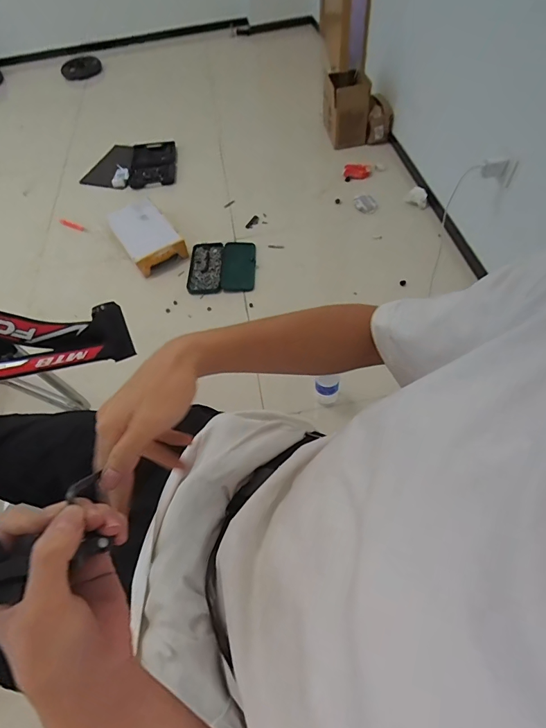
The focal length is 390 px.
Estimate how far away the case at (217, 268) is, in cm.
144.6
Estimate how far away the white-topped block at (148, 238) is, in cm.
148.7
